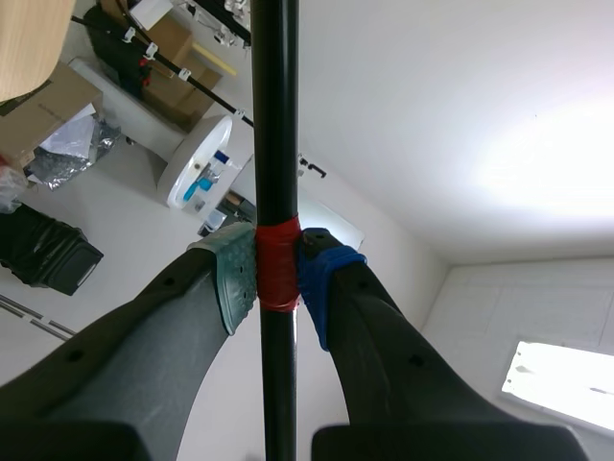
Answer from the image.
Prompt: I want to know how far the surface at (430, 235) is from the camera.
1: 1.67 meters 2: 1.09 meters 3: 0.72 meters 4: 2.54 meters
Response: 4: 2.54 meters

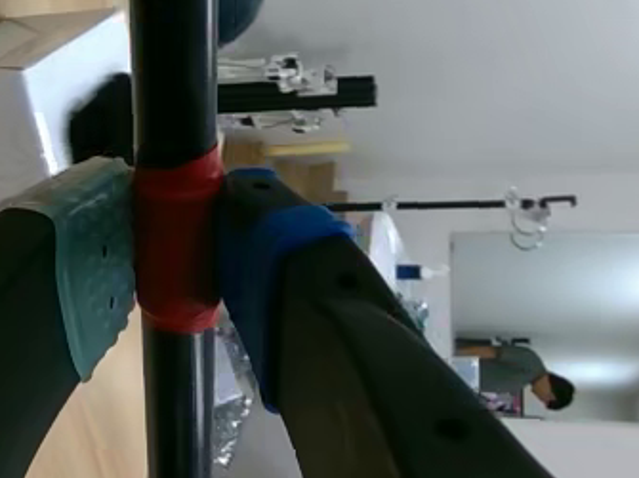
Prompt: I want to know how far the surface at (90, 37) is from the camera.
1: 0.60 meters 2: 0.36 meters
Response: 2: 0.36 meters

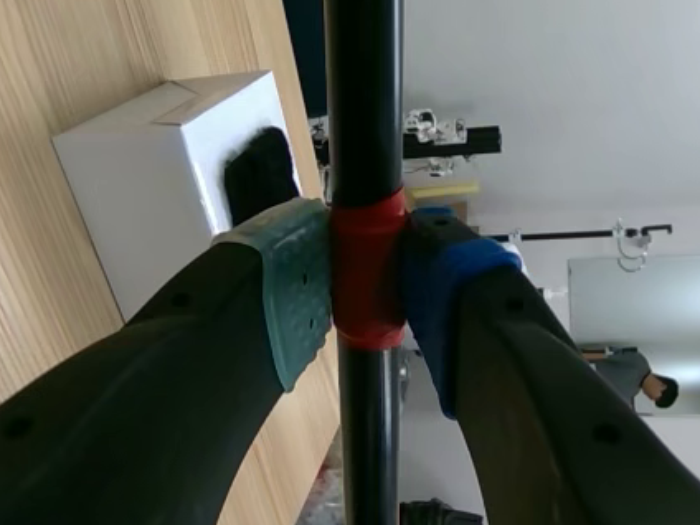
Prompt: I want to know how far the surface at (47, 345) is from the camera.
1: 0.35 meters 2: 0.22 meters
Response: 1: 0.35 meters

